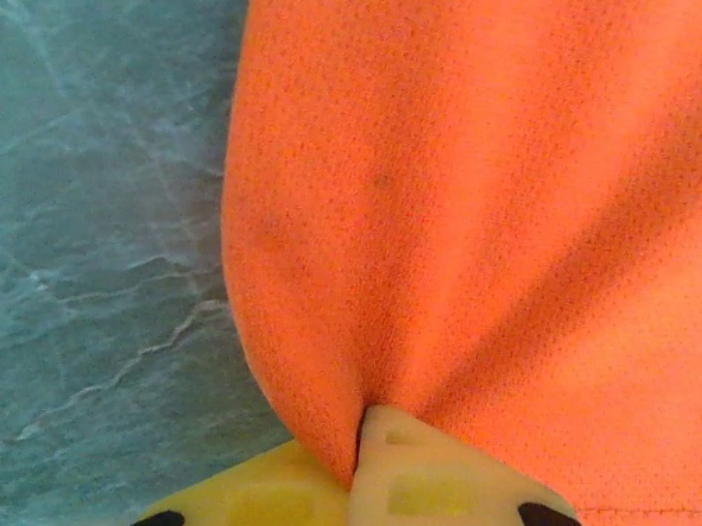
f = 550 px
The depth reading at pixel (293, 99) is 7.2 cm.
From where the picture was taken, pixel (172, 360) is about 8.4 cm away.
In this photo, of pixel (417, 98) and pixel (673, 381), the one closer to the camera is pixel (417, 98).
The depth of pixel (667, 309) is 9.4 cm.
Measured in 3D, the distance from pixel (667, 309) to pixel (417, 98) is 5.7 cm.
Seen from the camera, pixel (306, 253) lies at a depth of 8.0 cm.
